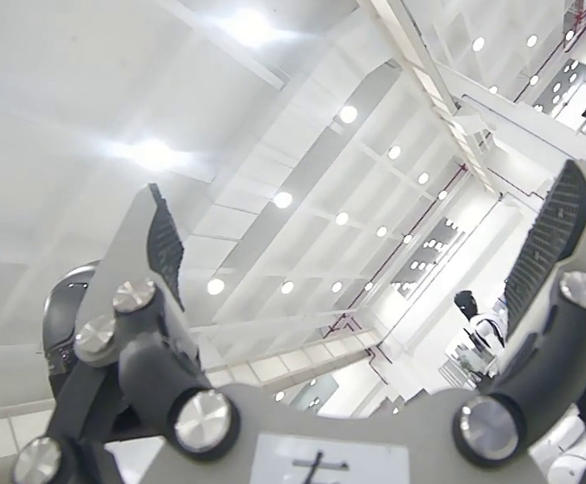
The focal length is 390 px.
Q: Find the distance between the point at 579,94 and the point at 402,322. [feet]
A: Roughly 15.9 feet.
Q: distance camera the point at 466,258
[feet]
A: 21.0 feet or so.
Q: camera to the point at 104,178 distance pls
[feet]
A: Roughly 14.0 feet from the viewpoint.
